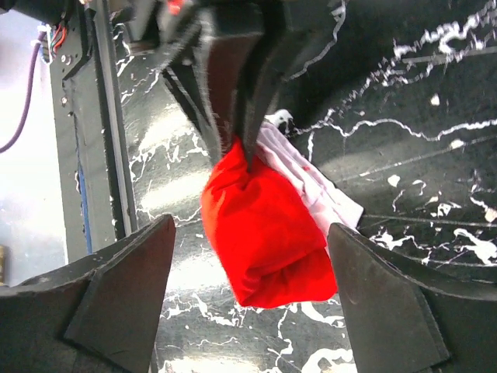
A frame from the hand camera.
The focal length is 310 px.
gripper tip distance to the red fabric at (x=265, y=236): 1.3cm
